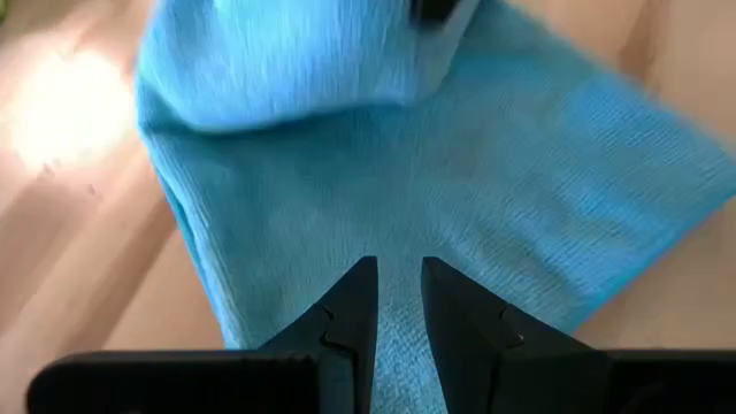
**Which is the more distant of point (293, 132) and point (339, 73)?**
Point (293, 132).

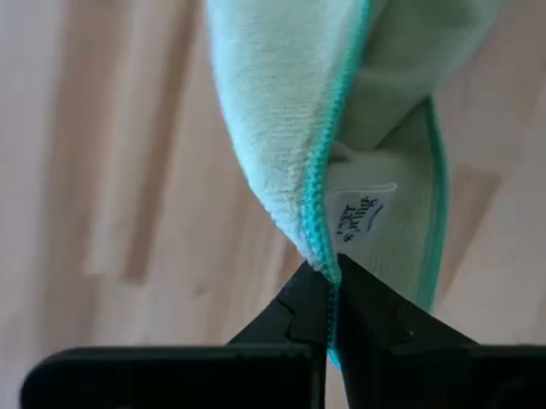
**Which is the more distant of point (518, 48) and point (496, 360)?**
Point (518, 48).

